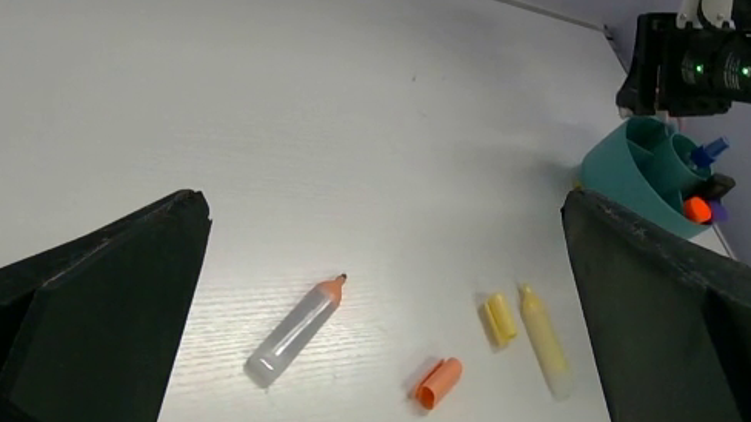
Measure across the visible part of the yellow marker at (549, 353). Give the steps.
Actual span ≈ 10.2 cm
Endpoints: (522, 285), (567, 397)
Apparent span = √((567 − 522)² + (397 − 285)²) = 121 px
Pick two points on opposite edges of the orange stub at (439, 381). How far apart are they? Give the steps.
Actual span ≈ 4.3 cm
Endpoints: (419, 402), (459, 362)
Apparent span = √((459 − 419)² + (402 − 362)²) = 57 px
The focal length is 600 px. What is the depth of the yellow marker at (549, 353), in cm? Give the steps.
Distance = focal length × actual span / apparent span = 600 × 10.2 / 121 = 50.6 cm
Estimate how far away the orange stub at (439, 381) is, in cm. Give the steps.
Distance = focal length × actual span / apparent span = 600 × 4.3 / 57 = 45.3 cm
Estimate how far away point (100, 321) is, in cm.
10.0
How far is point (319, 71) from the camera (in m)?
0.61
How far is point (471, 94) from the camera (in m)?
0.72
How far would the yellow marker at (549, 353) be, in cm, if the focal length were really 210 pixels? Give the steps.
Distance = focal length × actual span / apparent span = 210 × 10.2 / 121 = 17.7 cm
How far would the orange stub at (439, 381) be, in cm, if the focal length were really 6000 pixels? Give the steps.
Distance = focal length × actual span / apparent span = 6000 × 4.3 / 57 = 452.6 cm
